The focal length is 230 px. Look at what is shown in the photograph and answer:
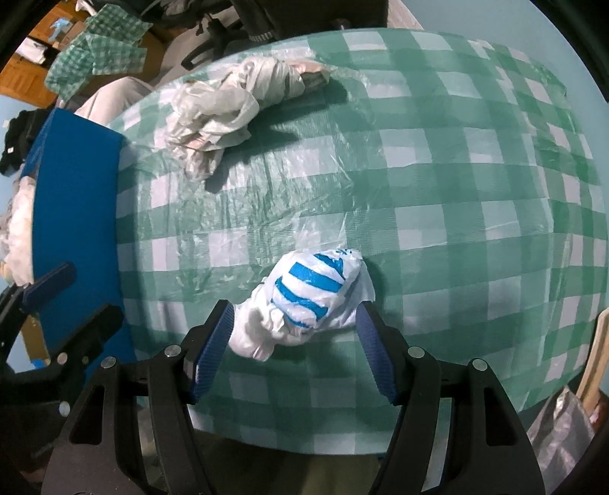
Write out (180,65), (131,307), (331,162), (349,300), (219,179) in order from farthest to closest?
(180,65), (131,307), (219,179), (331,162), (349,300)

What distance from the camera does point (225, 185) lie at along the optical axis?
0.576 feet

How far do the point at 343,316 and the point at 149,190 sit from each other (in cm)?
21.0

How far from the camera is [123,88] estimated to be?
0.68 m

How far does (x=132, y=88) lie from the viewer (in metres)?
0.72

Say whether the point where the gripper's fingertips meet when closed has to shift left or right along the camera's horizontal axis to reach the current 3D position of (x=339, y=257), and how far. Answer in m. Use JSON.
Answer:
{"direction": "right", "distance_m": 0.021}

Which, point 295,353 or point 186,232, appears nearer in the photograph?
point 295,353

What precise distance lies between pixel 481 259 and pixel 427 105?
4.86 inches

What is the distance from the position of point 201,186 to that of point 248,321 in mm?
119

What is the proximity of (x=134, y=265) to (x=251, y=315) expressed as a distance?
0.16 metres

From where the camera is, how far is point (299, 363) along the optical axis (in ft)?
0.53

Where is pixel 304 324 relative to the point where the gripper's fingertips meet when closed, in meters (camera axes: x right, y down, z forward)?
(0.004, 0.003, -0.013)

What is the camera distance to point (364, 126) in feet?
0.49

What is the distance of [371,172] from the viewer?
0.491 feet

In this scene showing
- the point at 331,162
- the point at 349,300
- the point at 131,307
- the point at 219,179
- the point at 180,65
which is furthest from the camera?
the point at 180,65

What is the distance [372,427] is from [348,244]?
0.15 m

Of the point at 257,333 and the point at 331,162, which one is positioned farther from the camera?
the point at 331,162

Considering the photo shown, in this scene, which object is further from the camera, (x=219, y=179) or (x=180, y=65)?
(x=180, y=65)

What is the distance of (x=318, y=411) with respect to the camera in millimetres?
155

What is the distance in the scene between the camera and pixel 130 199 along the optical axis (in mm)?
207

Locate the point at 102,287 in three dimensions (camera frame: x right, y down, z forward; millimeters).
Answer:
(-202, 43, 184)

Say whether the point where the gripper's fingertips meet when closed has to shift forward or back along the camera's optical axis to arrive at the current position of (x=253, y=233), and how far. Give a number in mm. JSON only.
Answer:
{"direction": "forward", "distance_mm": 40}

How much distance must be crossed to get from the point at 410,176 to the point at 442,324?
107 mm

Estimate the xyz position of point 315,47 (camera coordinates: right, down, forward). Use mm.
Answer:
(19, -183, 158)

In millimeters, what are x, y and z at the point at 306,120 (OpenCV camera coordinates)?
(9, -96, 161)

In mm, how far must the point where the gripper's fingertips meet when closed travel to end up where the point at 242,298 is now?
58

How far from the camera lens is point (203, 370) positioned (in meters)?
0.07
